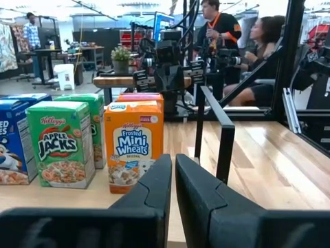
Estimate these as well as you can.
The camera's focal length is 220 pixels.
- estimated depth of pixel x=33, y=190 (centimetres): 32.3
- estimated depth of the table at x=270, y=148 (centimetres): 55.9
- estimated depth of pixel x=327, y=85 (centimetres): 250.3
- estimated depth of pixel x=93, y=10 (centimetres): 386.8
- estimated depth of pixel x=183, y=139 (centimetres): 60.5
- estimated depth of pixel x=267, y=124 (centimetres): 72.3
